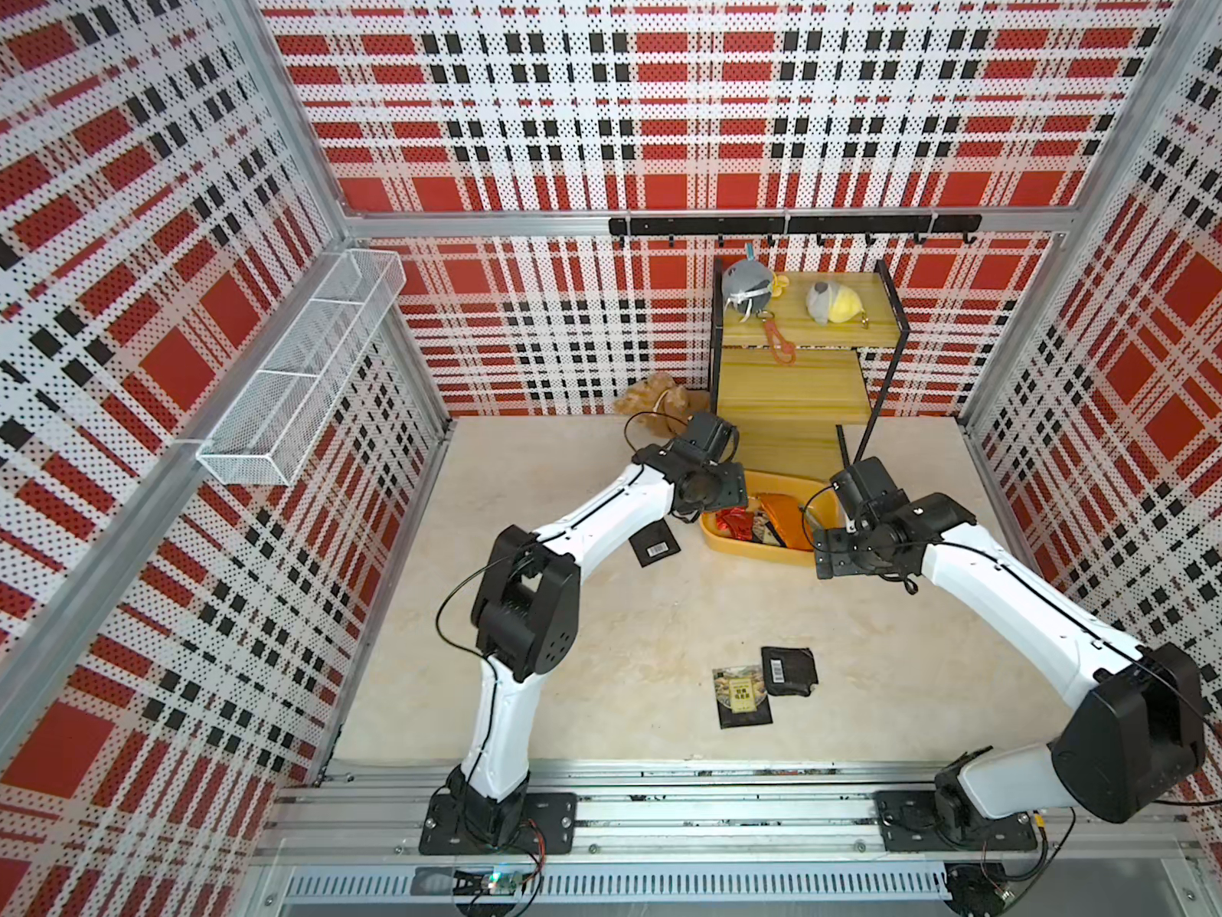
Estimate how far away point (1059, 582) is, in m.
1.00
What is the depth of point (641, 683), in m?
0.88
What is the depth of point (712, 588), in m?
0.98
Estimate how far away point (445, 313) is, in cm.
108.0
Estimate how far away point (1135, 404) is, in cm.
83.2
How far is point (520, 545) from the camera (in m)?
0.54
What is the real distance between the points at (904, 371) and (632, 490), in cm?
81.5
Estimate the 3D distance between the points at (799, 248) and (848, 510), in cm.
53.3
